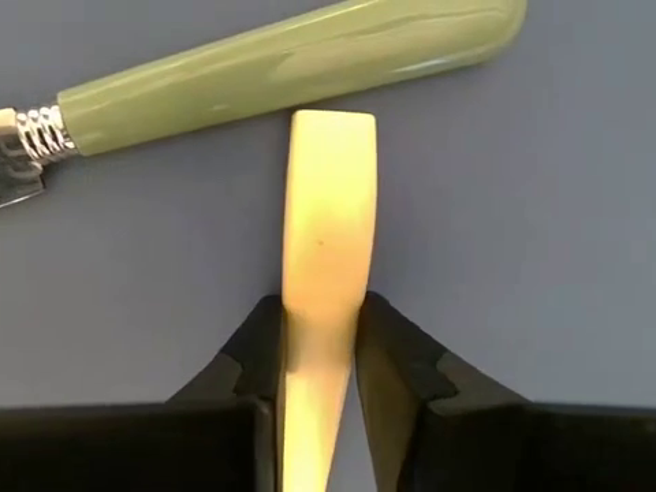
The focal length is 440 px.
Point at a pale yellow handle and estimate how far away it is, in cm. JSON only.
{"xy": [332, 152], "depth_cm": 8.9}
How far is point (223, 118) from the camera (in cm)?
8.8
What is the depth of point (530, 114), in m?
0.098
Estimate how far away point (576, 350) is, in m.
0.116
